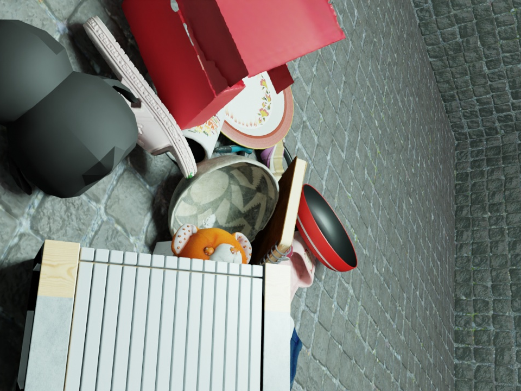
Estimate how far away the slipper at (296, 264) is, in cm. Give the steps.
Edges: (294, 232), (312, 283)
Real size across the view ~ 11.1 cm
Size in the image = sqrt((312 - 294)**2 + (283 - 232)**2) = 54 px
Focal length ~ 500 px
Depth = focal length * real size / size in the image = 500 * 11.1 / 54 = 102.8 cm
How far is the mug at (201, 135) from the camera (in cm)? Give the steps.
Edges: (183, 134), (225, 111)
Real size across the view ~ 7.6 cm
Size in the image = sqrt((225 - 183)**2 + (134 - 111)**2) = 48 px
Depth = focal length * real size / size in the image = 500 * 7.6 / 48 = 79.2 cm
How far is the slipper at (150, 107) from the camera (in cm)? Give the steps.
Edges: (87, 20), (187, 178)
Real size across the view ~ 24.2 cm
Size in the image = sqrt((187 - 87)**2 + (178 - 20)**2) = 187 px
Depth = focal length * real size / size in the image = 500 * 24.2 / 187 = 64.7 cm
